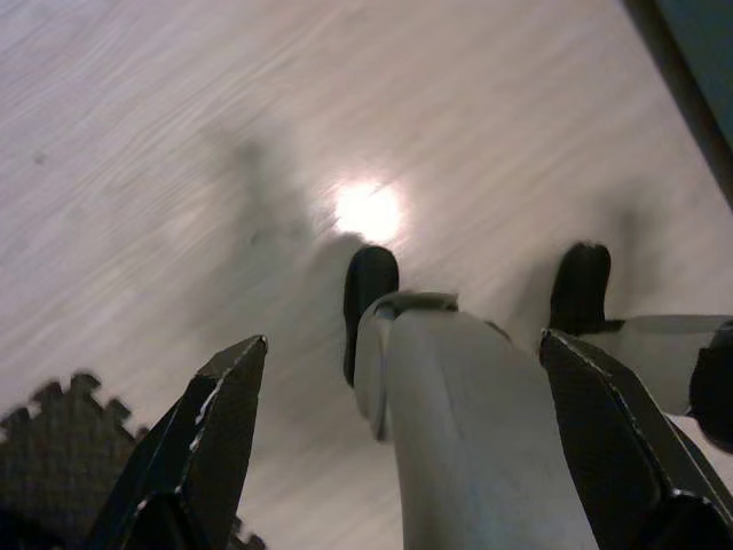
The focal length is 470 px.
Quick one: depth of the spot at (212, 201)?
58.5 cm
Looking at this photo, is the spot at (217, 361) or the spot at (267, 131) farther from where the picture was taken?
the spot at (267, 131)
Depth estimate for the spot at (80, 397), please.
59.3 cm
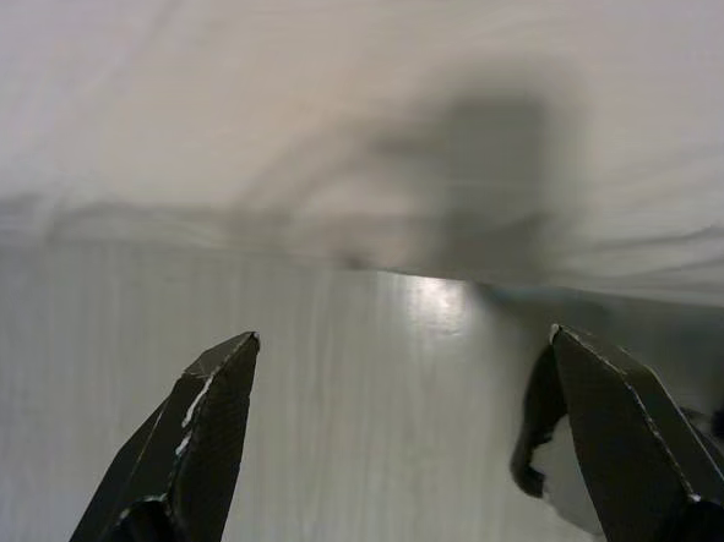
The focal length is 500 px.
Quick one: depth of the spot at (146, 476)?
6.9 cm
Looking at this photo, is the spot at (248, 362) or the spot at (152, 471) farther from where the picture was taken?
the spot at (248, 362)
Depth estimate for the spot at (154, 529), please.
6.8 cm
